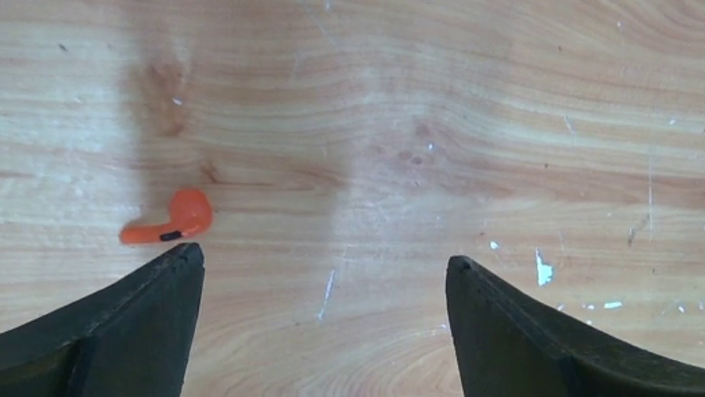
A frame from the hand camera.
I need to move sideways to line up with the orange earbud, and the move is 0.05 metres to the left.
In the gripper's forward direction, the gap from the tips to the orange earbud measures 0.03 metres.
